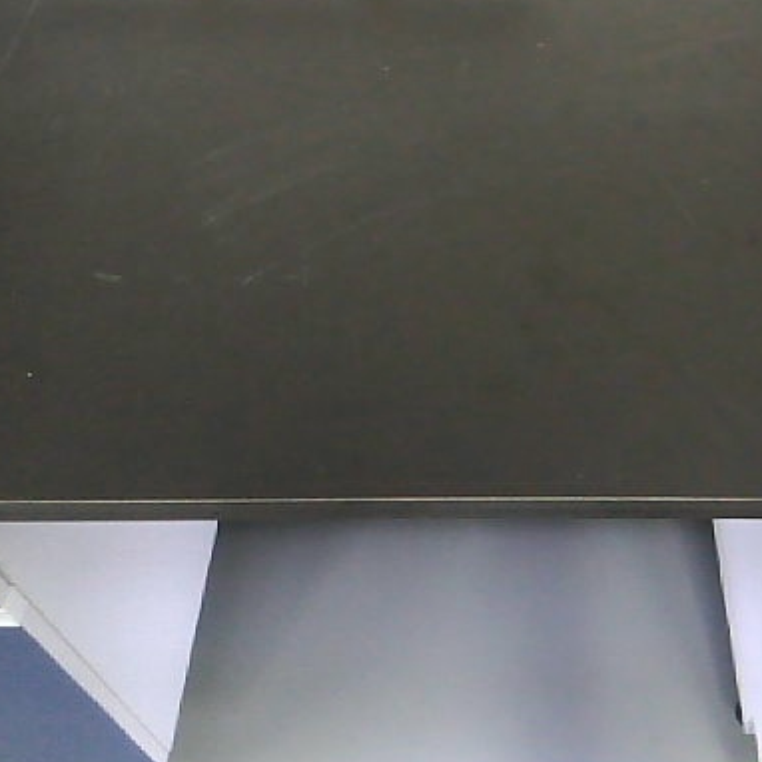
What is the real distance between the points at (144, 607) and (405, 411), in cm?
57.4
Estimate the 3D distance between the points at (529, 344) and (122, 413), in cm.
26.2
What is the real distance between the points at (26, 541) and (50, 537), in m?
0.040
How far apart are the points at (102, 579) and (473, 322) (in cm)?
50.4
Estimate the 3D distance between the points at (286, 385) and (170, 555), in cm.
58.5
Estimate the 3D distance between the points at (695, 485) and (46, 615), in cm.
56.2
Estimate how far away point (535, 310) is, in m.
0.668
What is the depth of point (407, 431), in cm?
60.7
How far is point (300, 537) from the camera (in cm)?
139.4
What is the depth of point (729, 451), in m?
0.594
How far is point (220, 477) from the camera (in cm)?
58.5
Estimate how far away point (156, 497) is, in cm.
57.7
